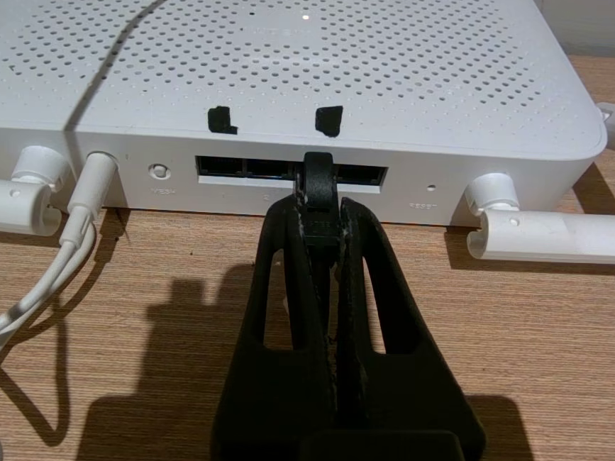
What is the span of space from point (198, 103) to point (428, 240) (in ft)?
0.319

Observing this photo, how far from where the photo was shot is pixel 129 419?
0.128m

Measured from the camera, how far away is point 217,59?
156 mm

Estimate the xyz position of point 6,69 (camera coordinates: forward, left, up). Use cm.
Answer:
(14.5, 10.0, 5.3)

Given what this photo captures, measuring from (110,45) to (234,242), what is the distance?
0.081 meters

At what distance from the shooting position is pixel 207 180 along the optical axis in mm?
156

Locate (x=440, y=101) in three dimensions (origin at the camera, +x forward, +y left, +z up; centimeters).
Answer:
(15.4, -4.3, 4.2)

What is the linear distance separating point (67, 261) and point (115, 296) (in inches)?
1.11

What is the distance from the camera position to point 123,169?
14.9cm

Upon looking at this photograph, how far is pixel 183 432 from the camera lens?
12.8 cm

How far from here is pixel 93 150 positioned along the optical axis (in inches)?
5.54

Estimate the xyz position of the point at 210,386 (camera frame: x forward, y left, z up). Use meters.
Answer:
(0.136, 0.030, -0.047)

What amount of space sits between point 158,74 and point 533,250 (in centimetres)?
13.0

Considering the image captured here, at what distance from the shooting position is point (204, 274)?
0.158 metres

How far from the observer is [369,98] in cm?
15.2

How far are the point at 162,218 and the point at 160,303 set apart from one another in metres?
0.036

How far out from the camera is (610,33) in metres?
0.285

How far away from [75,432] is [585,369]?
0.157 meters
